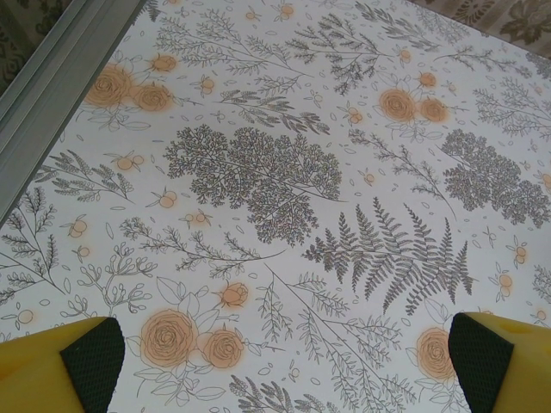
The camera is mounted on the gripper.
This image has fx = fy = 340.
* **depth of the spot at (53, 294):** 24cm
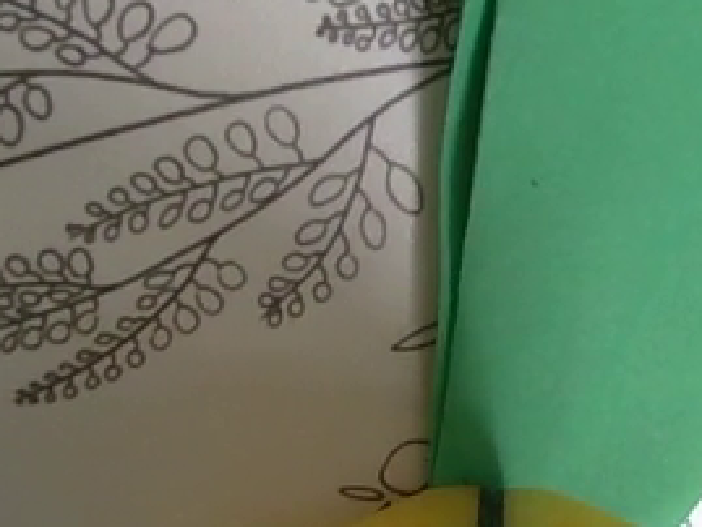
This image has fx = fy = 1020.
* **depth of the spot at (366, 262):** 8cm
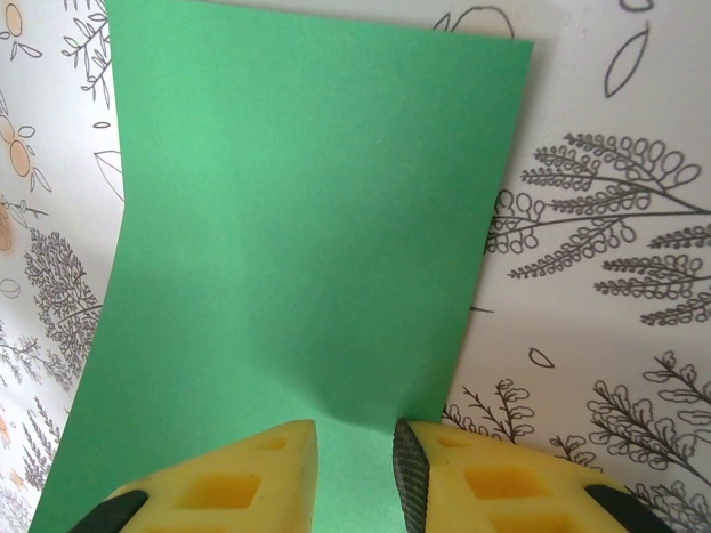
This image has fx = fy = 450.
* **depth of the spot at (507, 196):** 7cm
